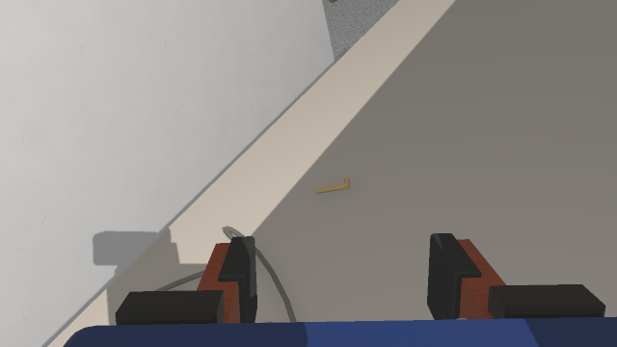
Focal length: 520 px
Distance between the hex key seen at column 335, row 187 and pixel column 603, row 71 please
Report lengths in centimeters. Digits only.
33.1
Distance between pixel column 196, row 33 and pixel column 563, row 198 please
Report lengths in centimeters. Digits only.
71.0
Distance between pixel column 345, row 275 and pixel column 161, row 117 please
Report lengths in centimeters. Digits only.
59.4
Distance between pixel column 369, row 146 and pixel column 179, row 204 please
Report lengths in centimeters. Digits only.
54.1
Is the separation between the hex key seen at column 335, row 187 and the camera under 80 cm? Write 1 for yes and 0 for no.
1
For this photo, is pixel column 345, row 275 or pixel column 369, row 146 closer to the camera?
pixel column 345, row 275
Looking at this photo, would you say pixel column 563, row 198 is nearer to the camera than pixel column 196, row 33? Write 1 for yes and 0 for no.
1
